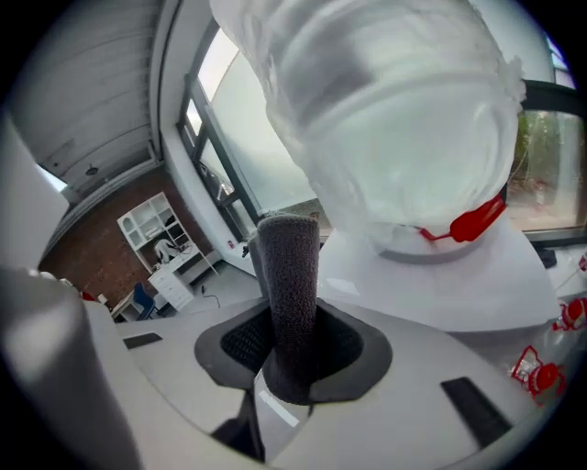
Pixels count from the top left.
The camera is separated from the spot at pixel (245, 170) by 122.6 cm.
The camera is separated from the spot at pixel (408, 322) by 8.1 cm.
The camera is separated from the spot at pixel (405, 276) by 11.4 cm.
The camera is separated from the spot at pixel (259, 329) by 7.4 cm.
The camera is separated from the spot at pixel (336, 282) by 15.9 cm.
The camera is separated from the spot at pixel (274, 260) by 7.3 cm.
The range from the camera to the spot at pixel (216, 112) is 97.6 cm.
The spot at pixel (336, 282) and the spot at pixel (259, 329) are 11.2 cm apart.
